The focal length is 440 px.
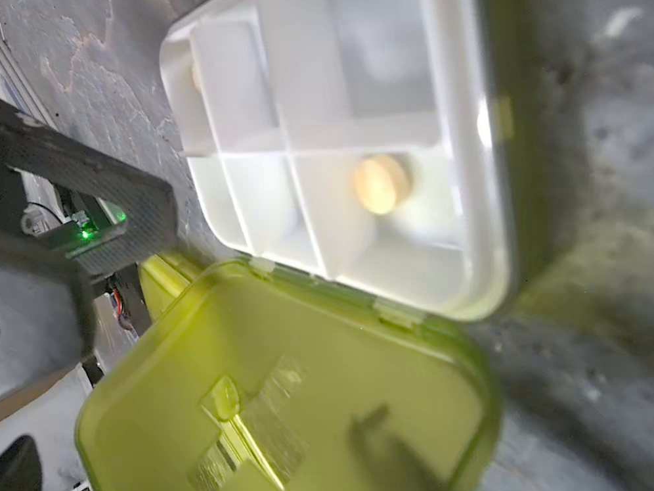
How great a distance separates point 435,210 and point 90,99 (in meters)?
0.235

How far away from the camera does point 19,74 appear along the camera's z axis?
376 millimetres

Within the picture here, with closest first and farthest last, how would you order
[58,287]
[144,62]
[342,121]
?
[58,287] → [342,121] → [144,62]

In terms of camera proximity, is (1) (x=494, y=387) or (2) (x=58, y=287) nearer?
(2) (x=58, y=287)

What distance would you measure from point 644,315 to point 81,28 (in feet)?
0.797

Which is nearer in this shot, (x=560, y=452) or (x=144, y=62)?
(x=560, y=452)

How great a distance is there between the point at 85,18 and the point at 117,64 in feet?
0.119

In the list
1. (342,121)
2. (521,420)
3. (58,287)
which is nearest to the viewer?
(58,287)

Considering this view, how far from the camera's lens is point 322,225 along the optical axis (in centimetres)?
9.3

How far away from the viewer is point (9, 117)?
11.0 cm

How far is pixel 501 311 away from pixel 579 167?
0.105ft

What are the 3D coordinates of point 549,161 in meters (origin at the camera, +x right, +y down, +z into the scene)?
(0.034, -0.013, 0.082)

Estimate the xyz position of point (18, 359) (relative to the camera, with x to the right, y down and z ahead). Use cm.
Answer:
(-5.3, 1.9, 6.8)

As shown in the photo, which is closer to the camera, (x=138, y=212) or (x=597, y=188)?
(x=597, y=188)

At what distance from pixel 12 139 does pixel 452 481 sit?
12.7 centimetres

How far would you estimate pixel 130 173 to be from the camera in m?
0.112

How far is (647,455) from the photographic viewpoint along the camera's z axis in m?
0.094

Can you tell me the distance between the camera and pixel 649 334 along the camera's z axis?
0.085m

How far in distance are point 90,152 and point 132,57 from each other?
85 millimetres

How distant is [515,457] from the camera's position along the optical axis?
0.116 metres

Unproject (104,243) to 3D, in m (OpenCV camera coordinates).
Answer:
(-0.064, 0.000, 0.117)

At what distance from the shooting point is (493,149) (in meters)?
0.072

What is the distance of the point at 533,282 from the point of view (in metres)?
0.094
